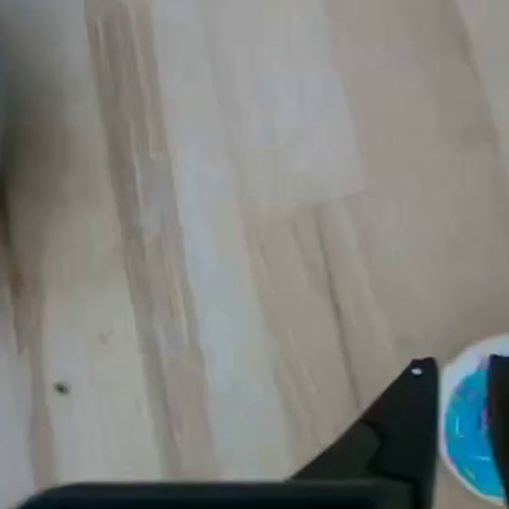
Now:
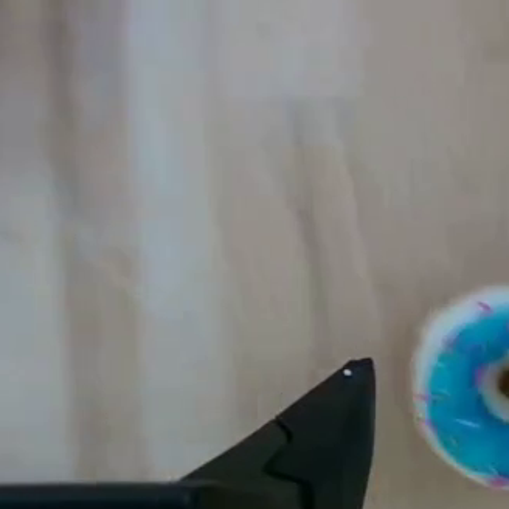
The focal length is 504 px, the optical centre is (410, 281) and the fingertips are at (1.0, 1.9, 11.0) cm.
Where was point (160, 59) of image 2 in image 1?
[203, 181]
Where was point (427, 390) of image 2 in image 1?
[446, 433]
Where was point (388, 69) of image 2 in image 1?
[385, 162]
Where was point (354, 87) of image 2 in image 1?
[360, 181]
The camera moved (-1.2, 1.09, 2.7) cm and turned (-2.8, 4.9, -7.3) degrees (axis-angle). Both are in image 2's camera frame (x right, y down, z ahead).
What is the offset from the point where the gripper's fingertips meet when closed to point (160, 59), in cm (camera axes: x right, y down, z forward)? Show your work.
Match in image 1: (203, 181)
Lens distortion: small
Corrected for the turn = (203, 181) rotated by (2.8, -4.9, 7.3) degrees = (165, 121)
Disparity in y = 121 - 59 = 62 px
Pixels from centre = 121 - 281 = -160 px
Depth = (focal length * move down - pixels from centre * move ahead) / disparity = (504 * 1.09 - (-160) * 2.7) / 62 = (549.36 - (-432)) / 62 = 981.36 / 62 = 15.8 cm
Right of the camera = (x - centre x) * depth / focal length = (160 - 410) * 15.8 / 504 = -7.8 cm
Down from the camera = (y - centre y) * depth / focal length = (59 - 281) * 15.8 / 504 = -7.0 cm
From the fingertips = (right, down, depth) - fingertips = (-7.8, -7.0, 15.8) - (1.0, 1.9, 11.0) = (-8.8, -8.9, 4.8) cm
If I closed now, would that point be between the fingertips? no
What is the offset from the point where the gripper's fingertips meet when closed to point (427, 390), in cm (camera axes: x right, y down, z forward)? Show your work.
Match in image 1: (446, 433)
Lens distortion: small
Corrected for the turn = (446, 433) rotated by (2.8, -4.9, 7.3) degrees = (385, 407)
Disparity in x = 385 - 427 = -42 px
Pixels from centre = 385 - 410 = -25 px
Depth = (focal length * move right - pixels from centre * move ahead) / disparity = (504 * (-1.2) - (-25) * 2.7) / (-42) = (-604.8 - (-67.5)) / (-42) = -537.3 / (-42) = 12.8 cm
Right of the camera = (x - centre x) * depth / focal length = (427 - 410) * 12.8 / 504 = 0.4 cm
Down from the camera = (y - centre y) * depth / focal length = (390 - 281) * 12.8 / 504 = 2.8 cm
From the fingertips = (right, down, depth) - fingertips = (0.4, 2.8, 12.8) - (1.0, 1.9, 11.0) = (-0.6, 0.9, 1.8) cm
If I closed now, would that point be between the fingertips? maybe
